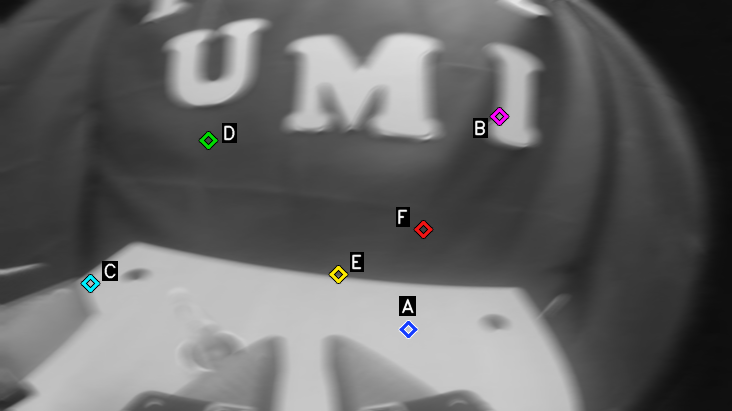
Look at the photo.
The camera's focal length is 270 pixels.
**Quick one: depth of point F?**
0.597 m

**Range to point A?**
0.455 m

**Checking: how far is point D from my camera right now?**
0.592 m

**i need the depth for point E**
0.644 m

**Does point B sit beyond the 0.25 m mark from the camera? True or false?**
true

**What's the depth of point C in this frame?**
0.339 m

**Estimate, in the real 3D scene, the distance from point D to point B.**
0.683 m

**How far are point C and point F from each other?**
0.775 m

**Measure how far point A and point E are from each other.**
0.252 m

